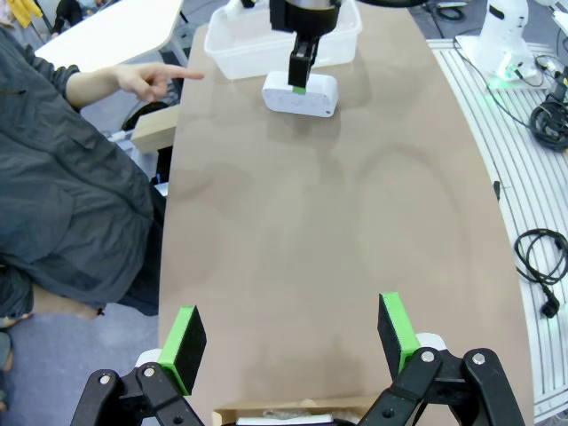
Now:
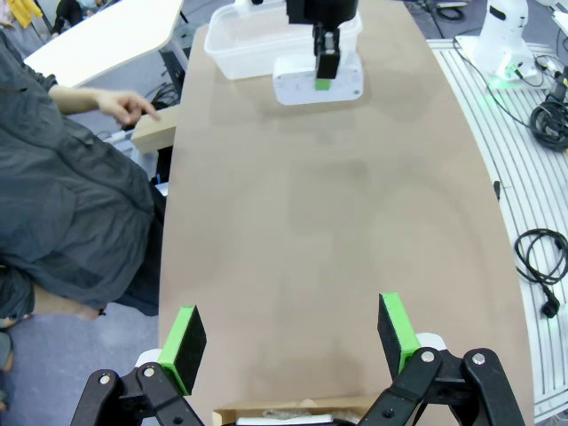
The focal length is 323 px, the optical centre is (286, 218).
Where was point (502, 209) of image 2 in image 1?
[502, 209]
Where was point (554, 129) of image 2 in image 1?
[554, 129]
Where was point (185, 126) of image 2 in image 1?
[185, 127]
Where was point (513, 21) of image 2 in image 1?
[512, 21]
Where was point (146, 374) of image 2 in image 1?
on the gripper
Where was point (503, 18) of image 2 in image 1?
[502, 17]
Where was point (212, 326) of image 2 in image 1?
[212, 326]
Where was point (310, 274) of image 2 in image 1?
[309, 274]
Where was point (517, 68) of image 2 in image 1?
[517, 68]
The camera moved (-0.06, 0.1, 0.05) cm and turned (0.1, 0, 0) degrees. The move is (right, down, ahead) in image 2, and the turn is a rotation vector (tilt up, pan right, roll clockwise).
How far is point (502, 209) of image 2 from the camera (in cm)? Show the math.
Match in image 1: (502, 209)
Lens distortion: too large to triangulate
Estimated depth: about 60.0 cm
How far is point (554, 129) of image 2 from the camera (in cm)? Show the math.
Match in image 1: (554, 129)
Lens distortion: too large to triangulate
Estimated depth: about 61.5 cm
